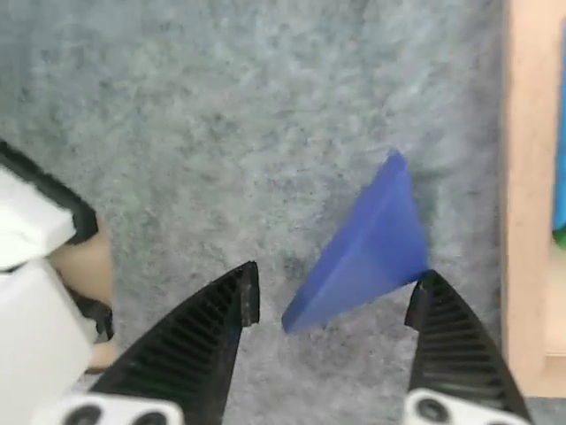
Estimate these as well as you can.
(1) How far is point 403,346 from point 187,366, in meters?
Solution: 0.083 m
(2) Which is further off, point 52,28 or point 187,366?
Solution: point 52,28
(3) depth of point 266,312
Answer in meters.
Solution: 0.147 m
(4) At what distance from the camera does point 20,220 appear, in meters?
Solution: 0.132 m
(5) For point 403,346 and point 441,114, how much farther from the camera is the first, in meters?
Solution: 0.040 m
(6) I'd like the distance from the camera to point 500,359. Answer in meters.
Solution: 0.087 m
(7) How long would a straight line from point 441,114 to point 52,28 be, in meters?
Solution: 0.109 m
